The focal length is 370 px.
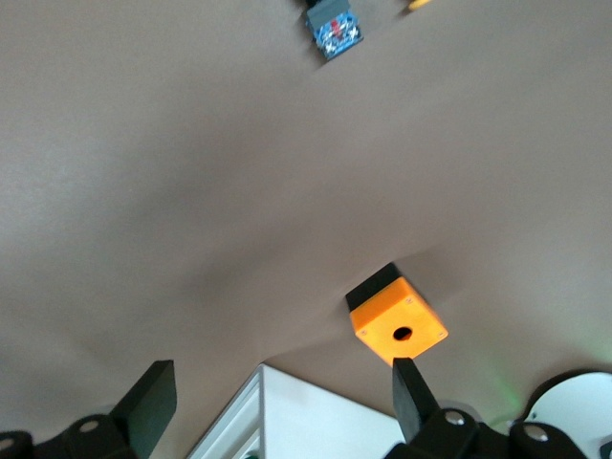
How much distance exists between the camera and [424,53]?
1.055 ft

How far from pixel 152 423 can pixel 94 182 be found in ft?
0.94

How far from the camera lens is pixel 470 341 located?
49.6 cm

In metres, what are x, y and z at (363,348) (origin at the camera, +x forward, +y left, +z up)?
(0.482, -0.072, -0.153)

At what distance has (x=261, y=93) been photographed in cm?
32.4

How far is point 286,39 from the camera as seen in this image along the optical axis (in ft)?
1.00

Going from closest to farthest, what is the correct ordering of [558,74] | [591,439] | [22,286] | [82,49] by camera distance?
[82,49], [558,74], [22,286], [591,439]

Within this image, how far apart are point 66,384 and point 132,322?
0.14 m

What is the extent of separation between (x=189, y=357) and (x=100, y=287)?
0.450 feet

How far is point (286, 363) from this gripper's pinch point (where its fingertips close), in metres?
0.34

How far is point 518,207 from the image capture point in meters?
0.41

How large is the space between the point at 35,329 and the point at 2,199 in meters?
0.16

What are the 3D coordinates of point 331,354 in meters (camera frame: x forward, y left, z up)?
(0.481, -0.030, -0.160)

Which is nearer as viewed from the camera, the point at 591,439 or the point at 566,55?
the point at 566,55

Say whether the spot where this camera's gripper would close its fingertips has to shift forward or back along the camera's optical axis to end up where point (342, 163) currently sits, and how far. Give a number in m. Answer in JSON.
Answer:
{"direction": "forward", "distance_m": 0.197}

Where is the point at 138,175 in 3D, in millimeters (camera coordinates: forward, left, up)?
(348, 161, 52)

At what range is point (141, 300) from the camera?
41.4 centimetres

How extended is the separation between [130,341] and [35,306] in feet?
0.35

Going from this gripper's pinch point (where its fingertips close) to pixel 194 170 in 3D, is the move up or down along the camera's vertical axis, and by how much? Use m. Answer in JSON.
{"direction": "up", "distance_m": 0.117}

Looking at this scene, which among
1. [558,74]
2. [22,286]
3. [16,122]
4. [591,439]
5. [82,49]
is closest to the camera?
[82,49]

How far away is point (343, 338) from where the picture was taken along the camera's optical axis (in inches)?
18.48

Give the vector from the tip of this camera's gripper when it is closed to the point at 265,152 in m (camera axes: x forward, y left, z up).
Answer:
(0.185, 0.030, 0.134)

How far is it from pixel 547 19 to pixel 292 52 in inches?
8.80

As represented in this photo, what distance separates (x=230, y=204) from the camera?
37.0 centimetres

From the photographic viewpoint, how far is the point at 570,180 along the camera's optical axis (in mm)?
394

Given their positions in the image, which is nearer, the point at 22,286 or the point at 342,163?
the point at 342,163

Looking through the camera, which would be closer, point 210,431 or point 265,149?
point 265,149
